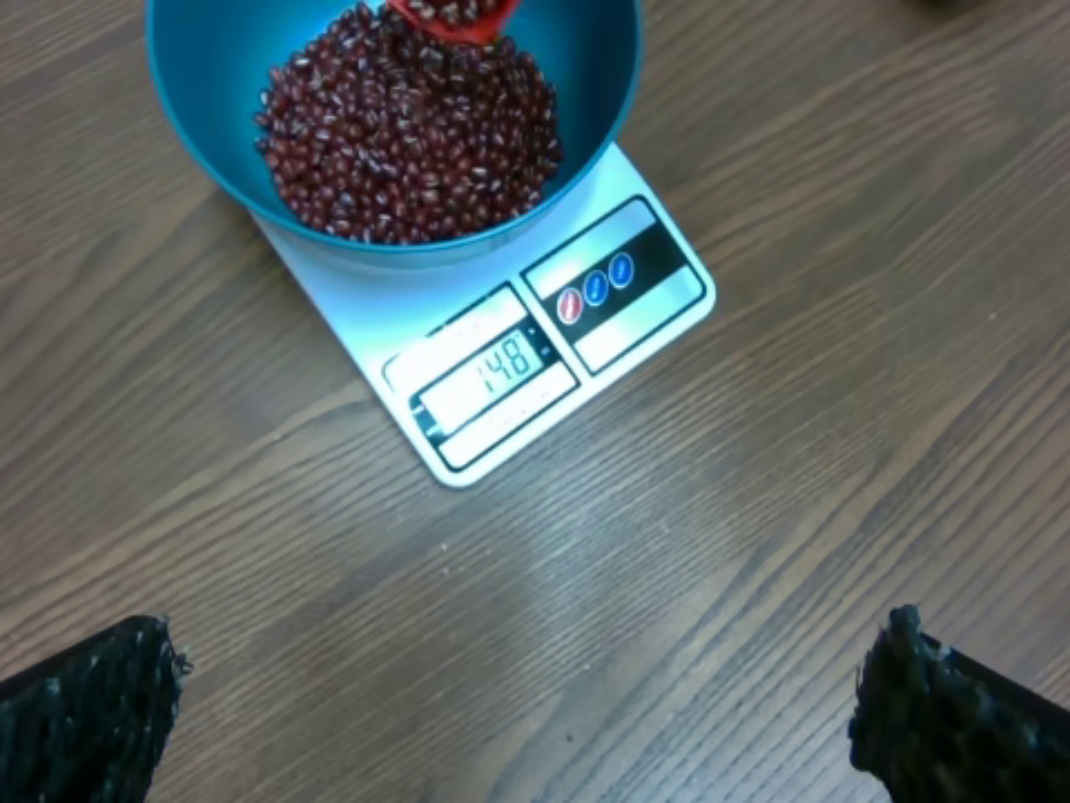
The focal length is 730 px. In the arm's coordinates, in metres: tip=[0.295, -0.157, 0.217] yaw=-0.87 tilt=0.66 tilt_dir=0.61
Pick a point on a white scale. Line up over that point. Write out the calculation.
White scale: at (491, 337)
Going straight down, the gripper lands at: (490, 582)
Offset right in the picture ≈ -0.002 m
Offset up in the picture ≈ 0.103 m
Picture right, in the arm's axes = (cos(yaw), sin(yaw)) = (cos(-0.87), sin(-0.87)) = (0.645, -0.764)
Picture up, in the arm's axes = (-sin(yaw), cos(yaw)) = (0.764, 0.645)
Move = offset right × picture right + offset up × picture up = -0.002 × (0.645, -0.764) + 0.103 × (0.764, 0.645) = (0.077, 0.068) m
Goal = tip + move = (0.295, -0.157) + (0.077, 0.068) = (0.372, -0.089) m
Length of the move = √(0.077² + 0.068²) = 0.103 m
Lined up before the move (within 0.02 m)? 0.103 ≥ 0.02, so no
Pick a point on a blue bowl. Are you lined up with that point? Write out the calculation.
Blue bowl: at (219, 41)
Going straight down, the gripper lands at: (490, 582)
Offset right in the picture ≈ -0.108 m
Offset up in the picture ≈ 0.199 m
Picture right, in the arm's axes = (cos(yaw), sin(yaw)) = (cos(-0.87), sin(-0.87)) = (0.645, -0.764)
Picture up, in the arm's axes = (-sin(yaw), cos(yaw)) = (0.764, 0.645)
Move = offset right × picture right + offset up × picture up = -0.108 × (0.645, -0.764) + 0.199 × (0.764, 0.645) = (0.082, 0.211) m
Goal = tip + move = (0.295, -0.157) + (0.082, 0.211) = (0.377, 0.054) m
Length of the move = √(0.082² + 0.211²) = 0.226 m
Lined up (within 0.02 m)? 0.226 ≥ 0.02, so no
